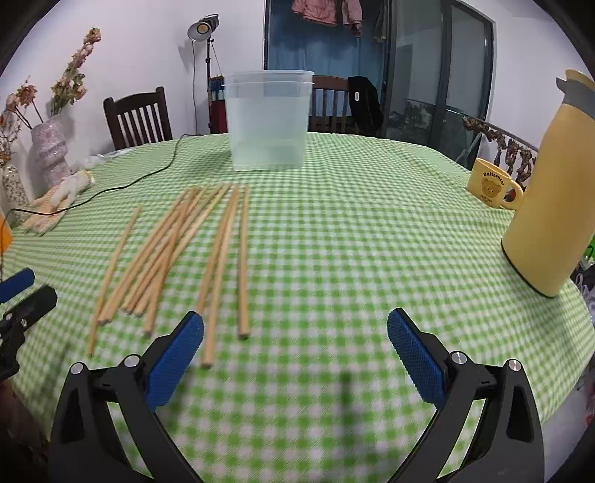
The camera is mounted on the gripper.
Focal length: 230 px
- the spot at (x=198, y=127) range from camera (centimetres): 158
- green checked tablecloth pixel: (x=353, y=241)
